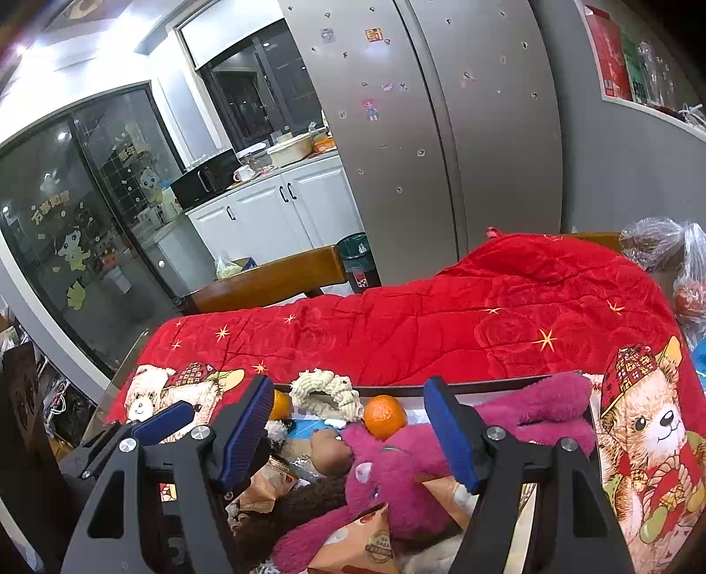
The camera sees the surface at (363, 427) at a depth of 209 mm.
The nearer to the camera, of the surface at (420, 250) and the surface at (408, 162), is the surface at (408, 162).
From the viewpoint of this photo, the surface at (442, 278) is 345 mm away.
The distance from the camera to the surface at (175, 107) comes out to 1396 mm.
